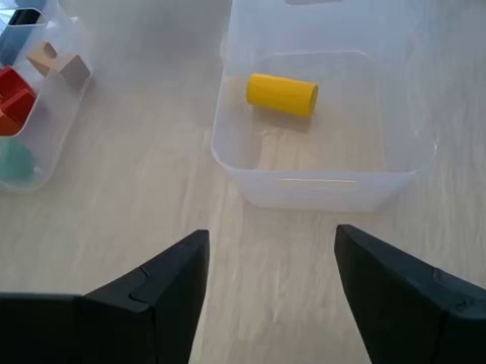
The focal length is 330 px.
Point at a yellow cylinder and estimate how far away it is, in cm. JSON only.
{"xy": [287, 95], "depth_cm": 29.1}
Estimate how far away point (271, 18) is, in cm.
31.7
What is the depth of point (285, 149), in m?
0.30
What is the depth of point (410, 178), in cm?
19.4
